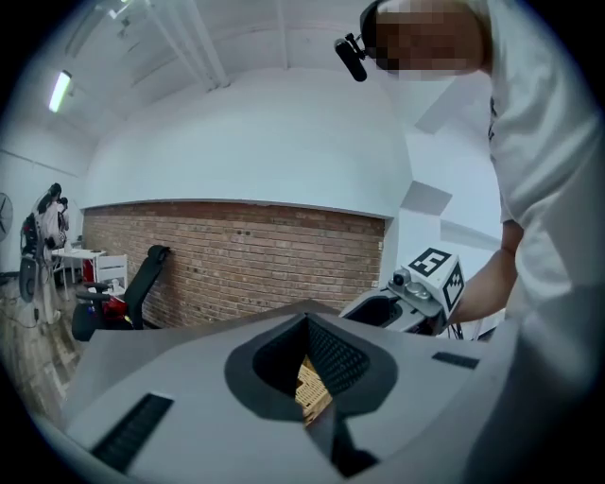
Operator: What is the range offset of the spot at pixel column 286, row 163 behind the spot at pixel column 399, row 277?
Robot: The spot at pixel column 286, row 163 is 0.70 m farther back.
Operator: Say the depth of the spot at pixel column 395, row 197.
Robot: Close to 0.87 m.
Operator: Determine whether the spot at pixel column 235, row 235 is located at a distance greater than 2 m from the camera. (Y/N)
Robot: N
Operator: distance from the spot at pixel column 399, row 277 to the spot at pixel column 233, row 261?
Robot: 1.07 m
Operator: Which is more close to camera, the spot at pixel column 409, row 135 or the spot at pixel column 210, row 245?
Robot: Going with the spot at pixel column 409, row 135.
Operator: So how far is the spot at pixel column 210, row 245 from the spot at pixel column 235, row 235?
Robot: Straight line: 0.24 m.
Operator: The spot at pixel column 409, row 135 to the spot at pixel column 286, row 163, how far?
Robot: 0.88 m
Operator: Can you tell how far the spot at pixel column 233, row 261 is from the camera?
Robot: Close to 1.02 m.
